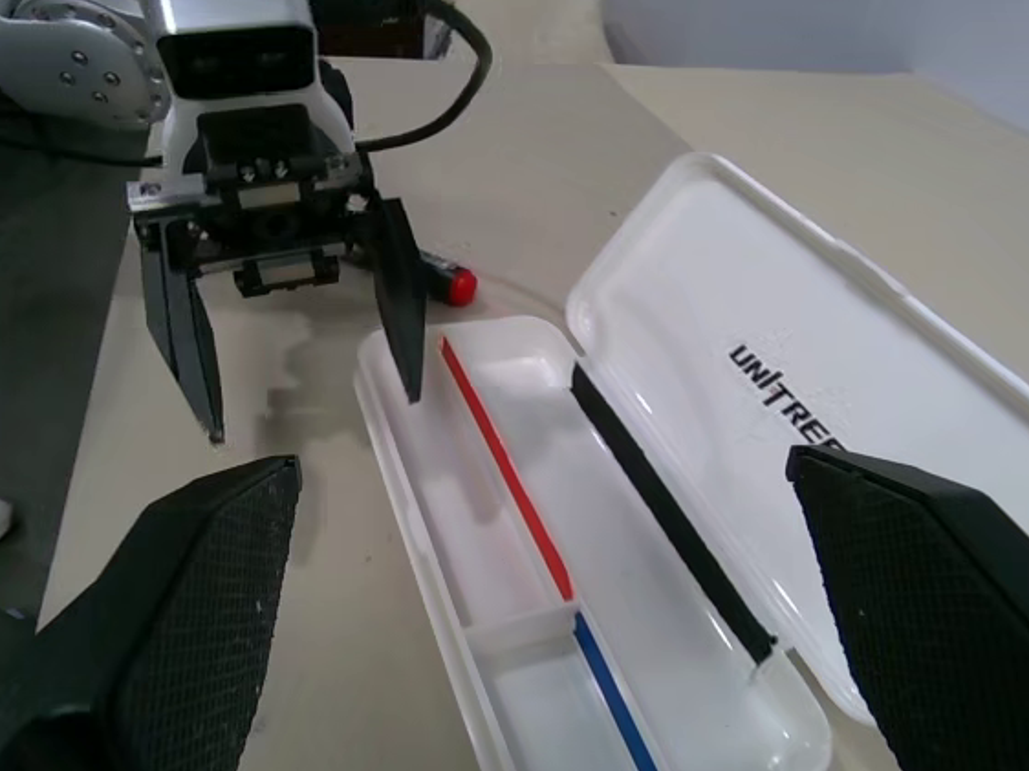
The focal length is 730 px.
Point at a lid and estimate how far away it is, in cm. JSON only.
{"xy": [742, 337], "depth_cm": 26.4}
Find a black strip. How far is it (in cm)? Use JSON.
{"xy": [685, 539], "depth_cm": 25.4}
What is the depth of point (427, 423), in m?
0.29
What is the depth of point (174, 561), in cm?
6.6
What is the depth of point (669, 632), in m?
0.23
